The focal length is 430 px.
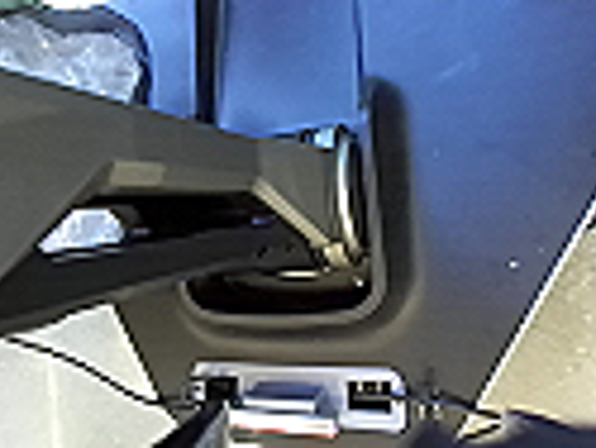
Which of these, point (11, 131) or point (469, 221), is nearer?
point (11, 131)

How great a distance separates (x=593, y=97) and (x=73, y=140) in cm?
36.2

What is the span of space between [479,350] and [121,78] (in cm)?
39.0

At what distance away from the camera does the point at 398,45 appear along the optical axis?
15.22 inches

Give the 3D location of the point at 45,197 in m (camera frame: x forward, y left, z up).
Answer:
(0.141, 0.082, 0.009)

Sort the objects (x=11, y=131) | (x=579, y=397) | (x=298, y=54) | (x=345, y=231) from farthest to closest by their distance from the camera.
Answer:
1. (x=579, y=397)
2. (x=298, y=54)
3. (x=345, y=231)
4. (x=11, y=131)

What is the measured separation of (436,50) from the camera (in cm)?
37.3

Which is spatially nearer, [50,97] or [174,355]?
[50,97]

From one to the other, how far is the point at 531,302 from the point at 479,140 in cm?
13.8

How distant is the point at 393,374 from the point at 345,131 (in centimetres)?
20.9

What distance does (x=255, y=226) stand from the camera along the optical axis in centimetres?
27.4

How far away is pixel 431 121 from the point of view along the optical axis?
0.368 metres

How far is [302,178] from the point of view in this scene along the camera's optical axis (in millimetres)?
289

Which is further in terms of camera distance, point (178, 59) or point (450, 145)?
point (178, 59)

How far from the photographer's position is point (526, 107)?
0.345m

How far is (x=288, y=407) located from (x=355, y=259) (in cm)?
15.3

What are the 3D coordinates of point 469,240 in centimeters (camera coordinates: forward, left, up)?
(35.1, -14.2, -1.4)

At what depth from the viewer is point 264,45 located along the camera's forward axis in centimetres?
47.8

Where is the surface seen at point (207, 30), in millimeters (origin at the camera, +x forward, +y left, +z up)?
(495, 104, 222)

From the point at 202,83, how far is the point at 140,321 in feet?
0.914

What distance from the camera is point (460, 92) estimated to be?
36.3 cm

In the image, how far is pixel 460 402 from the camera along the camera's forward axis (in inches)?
13.67

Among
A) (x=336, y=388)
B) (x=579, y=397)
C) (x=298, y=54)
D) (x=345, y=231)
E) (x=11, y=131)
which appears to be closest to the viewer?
(x=11, y=131)
